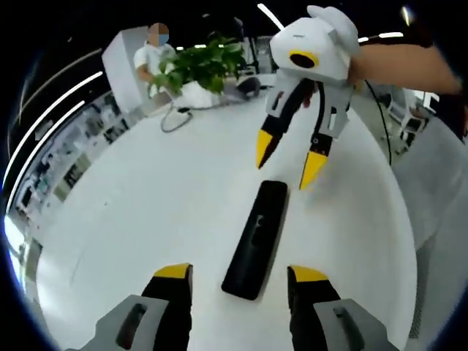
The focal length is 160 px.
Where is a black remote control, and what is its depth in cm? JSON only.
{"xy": [256, 237], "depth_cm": 17.4}
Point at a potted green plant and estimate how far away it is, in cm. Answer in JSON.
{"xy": [205, 61], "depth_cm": 36.7}
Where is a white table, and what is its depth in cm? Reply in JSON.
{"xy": [145, 205], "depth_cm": 25.9}
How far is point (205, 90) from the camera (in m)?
0.502
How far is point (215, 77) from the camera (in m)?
0.445
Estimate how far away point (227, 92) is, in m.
0.498
